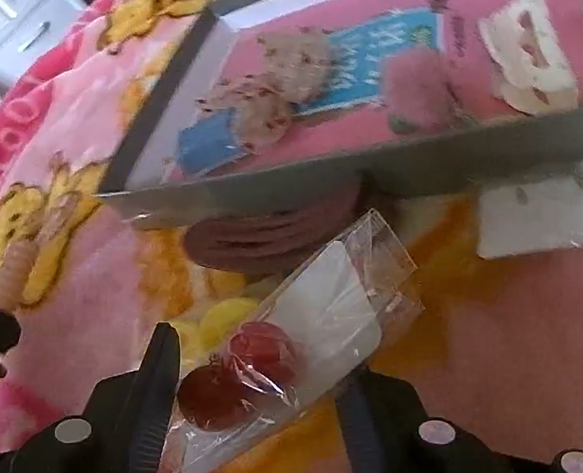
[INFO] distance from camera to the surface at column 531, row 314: 154 millimeters
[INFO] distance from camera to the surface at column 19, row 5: 1268 millimeters
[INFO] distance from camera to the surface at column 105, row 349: 252 millimeters
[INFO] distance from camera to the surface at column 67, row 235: 352 millimeters
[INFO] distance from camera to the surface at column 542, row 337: 147 millimeters
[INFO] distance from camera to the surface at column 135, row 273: 280 millimeters
